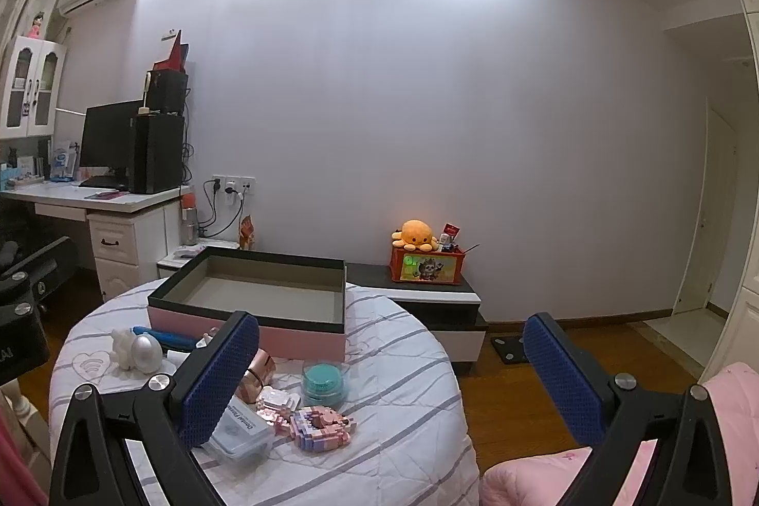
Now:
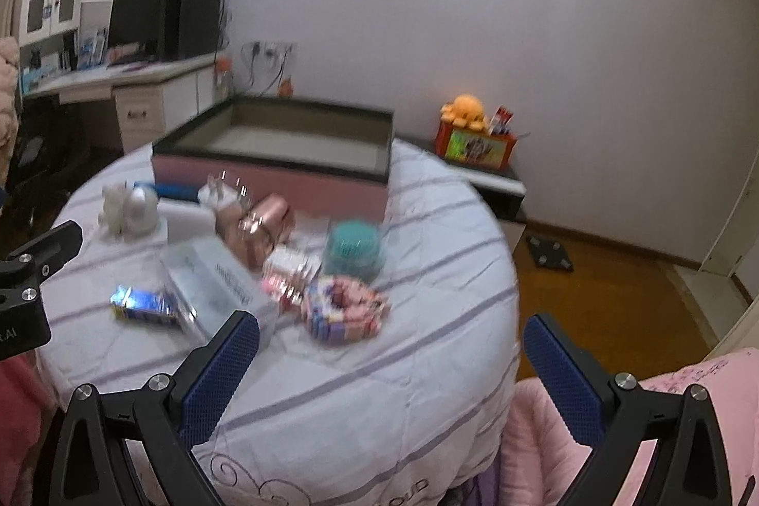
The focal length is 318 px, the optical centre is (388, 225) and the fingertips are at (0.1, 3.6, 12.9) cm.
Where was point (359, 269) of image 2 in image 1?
[329, 400]
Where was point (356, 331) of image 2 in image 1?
[333, 443]
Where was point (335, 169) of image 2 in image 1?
[301, 322]
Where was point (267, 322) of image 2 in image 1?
[266, 441]
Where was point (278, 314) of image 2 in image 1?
[273, 436]
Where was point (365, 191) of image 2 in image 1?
[327, 338]
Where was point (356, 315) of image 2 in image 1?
[331, 432]
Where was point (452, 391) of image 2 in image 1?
[412, 476]
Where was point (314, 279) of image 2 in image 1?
[297, 409]
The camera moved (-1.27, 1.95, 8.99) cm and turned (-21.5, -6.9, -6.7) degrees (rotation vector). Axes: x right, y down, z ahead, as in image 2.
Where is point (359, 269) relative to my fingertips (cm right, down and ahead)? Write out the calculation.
In image 1: (329, 400)
Lens distortion: too large to triangulate
Depth ≈ 24.6 cm
Right of the camera = (x − centre x) × depth ÷ focal length = (359 − 388) × 24.6 ÷ 318 = -2.2 cm
Down from the camera = (y − centre y) × depth ÷ focal length = (269 − 225) × 24.6 ÷ 318 = 3.4 cm
Offset = (right, down, depth) − fingertips = (-2.2, 3.4, 24.6) − (0.1, 3.6, 12.9) = (-2.3, -0.2, 11.7) cm
Between the fingers? no
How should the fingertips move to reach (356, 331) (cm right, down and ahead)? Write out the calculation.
In image 1: (333, 443)
Lens distortion: too large to triangulate
Depth ≈ 20.1 cm
Right of the camera ≈ -2.1 cm
Down from the camera ≈ 7.0 cm
Offset = (right, down, depth) − fingertips = (-2.1, 7.0, 20.1) − (0.1, 3.6, 12.9) = (-2.2, 3.4, 7.2) cm
Between the fingers? no
